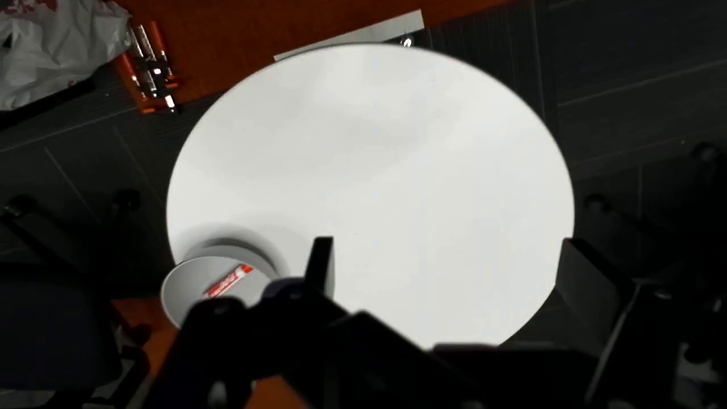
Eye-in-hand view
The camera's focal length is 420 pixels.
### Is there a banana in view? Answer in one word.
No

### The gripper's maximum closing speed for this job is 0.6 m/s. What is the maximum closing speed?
The maximum closing speed is 0.6 m/s.

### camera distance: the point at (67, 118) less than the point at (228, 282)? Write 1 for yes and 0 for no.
0

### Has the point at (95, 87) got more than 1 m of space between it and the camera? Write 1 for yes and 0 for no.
1

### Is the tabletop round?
Yes, it's round.

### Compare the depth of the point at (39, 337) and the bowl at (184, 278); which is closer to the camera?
bowl at (184, 278)

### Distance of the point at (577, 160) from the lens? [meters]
1.57

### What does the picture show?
A top-down view of a round white table with a white bowl holding a red-and-white item near its edge, and dark gripper parts at the bottom.

